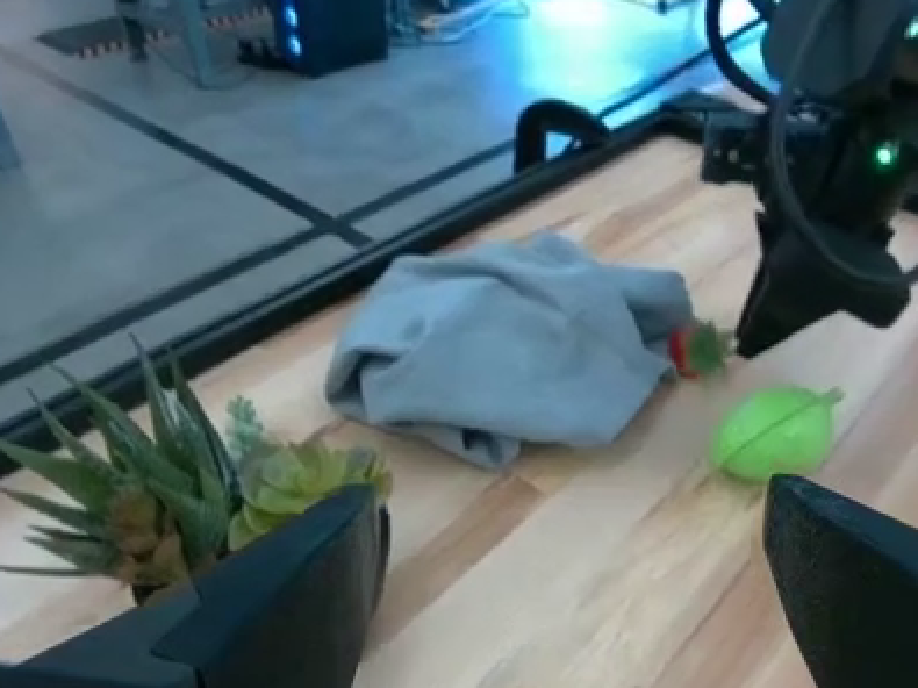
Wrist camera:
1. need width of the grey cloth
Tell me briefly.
Around 18.0 centimetres across.
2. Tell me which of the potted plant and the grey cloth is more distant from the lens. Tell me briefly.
The grey cloth is deeper.
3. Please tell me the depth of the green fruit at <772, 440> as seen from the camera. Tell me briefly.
About 39.0 centimetres from the camera.
